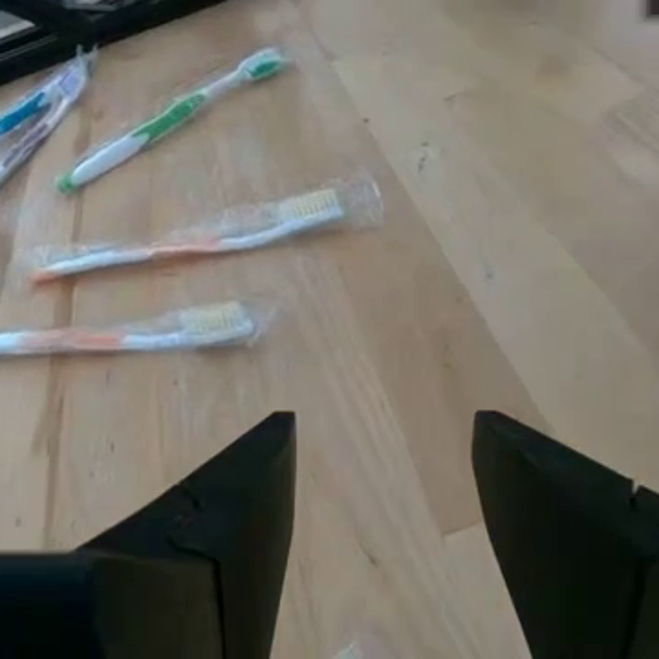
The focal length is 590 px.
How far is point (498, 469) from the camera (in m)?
0.093
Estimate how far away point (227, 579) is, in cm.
6.1
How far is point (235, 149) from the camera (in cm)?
37.9
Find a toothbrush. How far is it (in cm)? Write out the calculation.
Location: (264, 63)
Opposite edges: (58, 184), (280, 54)
Apparent size = √((280 − 58)² + (184 − 54)²) = 257 px
True size ≈ 18.2 cm
Distance = focal length × true size ÷ apparent size = 590 × 18.2 ÷ 257 = 41.8 cm
